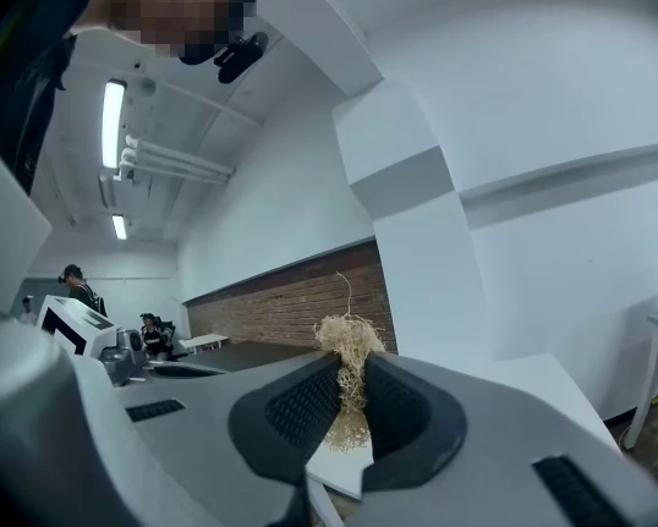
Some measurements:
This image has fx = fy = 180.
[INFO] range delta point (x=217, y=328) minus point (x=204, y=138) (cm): 77.0
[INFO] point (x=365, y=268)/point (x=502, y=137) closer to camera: point (x=502, y=137)
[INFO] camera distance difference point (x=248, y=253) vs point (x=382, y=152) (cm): 102.1
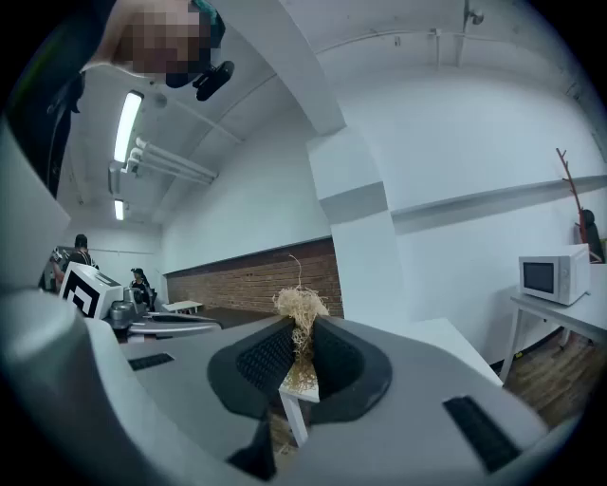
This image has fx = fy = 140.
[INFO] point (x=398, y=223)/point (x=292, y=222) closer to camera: point (x=398, y=223)
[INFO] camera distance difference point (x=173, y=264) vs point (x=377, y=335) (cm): 255.2
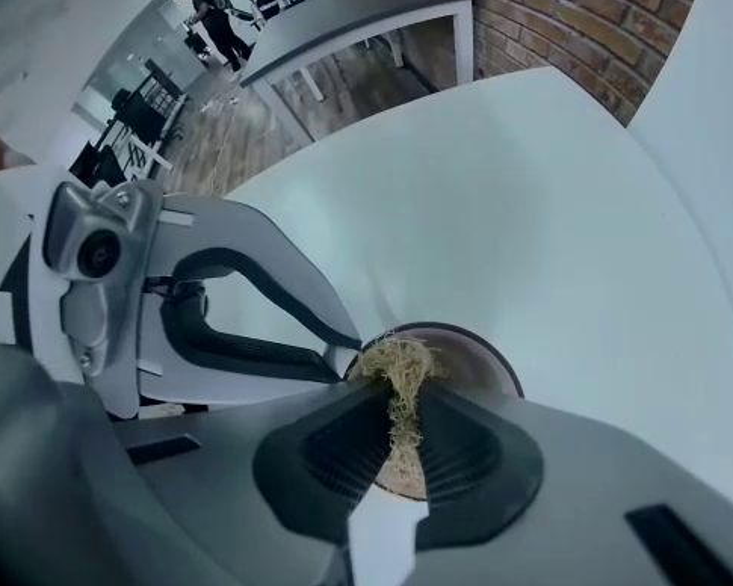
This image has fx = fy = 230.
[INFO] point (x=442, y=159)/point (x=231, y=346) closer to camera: point (x=231, y=346)
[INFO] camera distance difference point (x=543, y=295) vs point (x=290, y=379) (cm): 4.2
